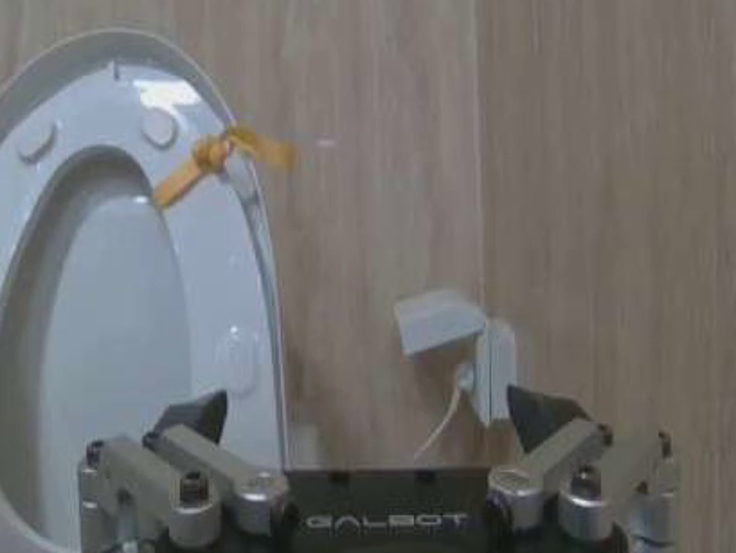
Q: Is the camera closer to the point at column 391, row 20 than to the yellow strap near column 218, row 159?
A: no
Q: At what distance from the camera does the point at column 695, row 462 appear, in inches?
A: Roughly 16.7 in from the viewpoint.
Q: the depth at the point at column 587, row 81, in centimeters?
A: Around 55.6 cm.
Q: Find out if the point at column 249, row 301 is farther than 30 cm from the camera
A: yes
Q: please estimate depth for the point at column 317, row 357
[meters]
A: It's roughly 0.920 m from the lens.
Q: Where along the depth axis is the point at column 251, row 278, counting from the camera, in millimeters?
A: Close to 568 mm.
